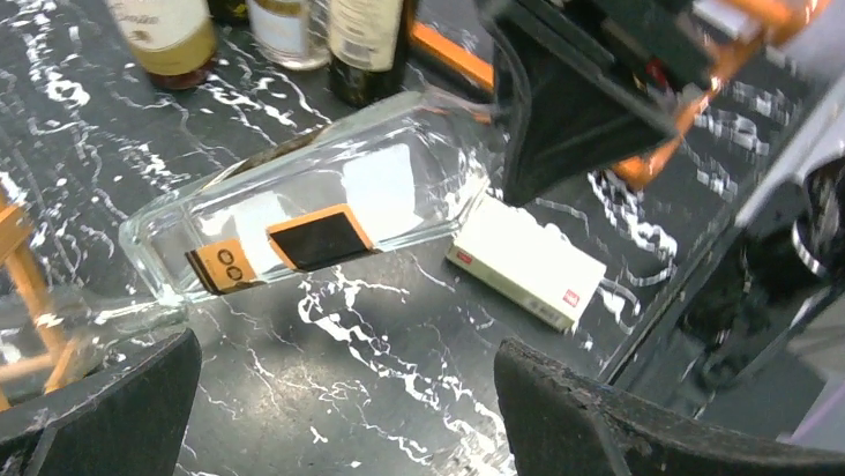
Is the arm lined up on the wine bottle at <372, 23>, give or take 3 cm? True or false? false
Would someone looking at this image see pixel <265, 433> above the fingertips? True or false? false
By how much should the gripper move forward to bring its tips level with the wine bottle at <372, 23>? 31.3 cm
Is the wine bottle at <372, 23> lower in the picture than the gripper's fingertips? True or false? false
